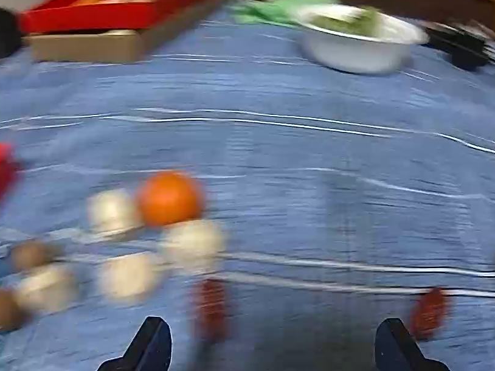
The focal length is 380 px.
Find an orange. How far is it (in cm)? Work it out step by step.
Location: (171, 196)
Opposite edges: (138, 204), (201, 189)
Span in the image = sqrt((201 - 138)^2 + (204 - 189)^2) = 65 px
Actual span ≈ 3.5 cm
Distance from the camera = focal length * actual span / span in the image = 380 * 3.5 / 65 = 20.5 cm
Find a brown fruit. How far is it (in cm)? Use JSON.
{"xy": [32, 254], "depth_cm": 17.3}
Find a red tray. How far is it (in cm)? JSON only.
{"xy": [56, 15], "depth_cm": 39.6}
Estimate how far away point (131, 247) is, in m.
0.202
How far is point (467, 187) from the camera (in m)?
0.244
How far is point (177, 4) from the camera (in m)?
0.441
